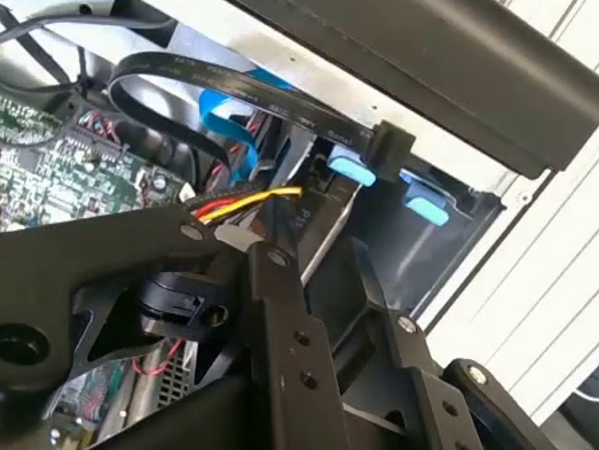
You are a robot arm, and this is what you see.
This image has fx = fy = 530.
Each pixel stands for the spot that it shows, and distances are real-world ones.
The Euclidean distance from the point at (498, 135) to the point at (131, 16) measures 5.6 inches.
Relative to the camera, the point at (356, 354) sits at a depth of 4.7 inches.
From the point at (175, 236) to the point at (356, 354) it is 1.9 inches.
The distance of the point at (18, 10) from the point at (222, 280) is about 6.4 inches.
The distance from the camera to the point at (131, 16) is 8.1 inches.
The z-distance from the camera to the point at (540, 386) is 18.1 inches.
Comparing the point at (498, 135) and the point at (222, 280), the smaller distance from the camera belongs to the point at (222, 280).
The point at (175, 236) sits 4.3 inches from the camera.
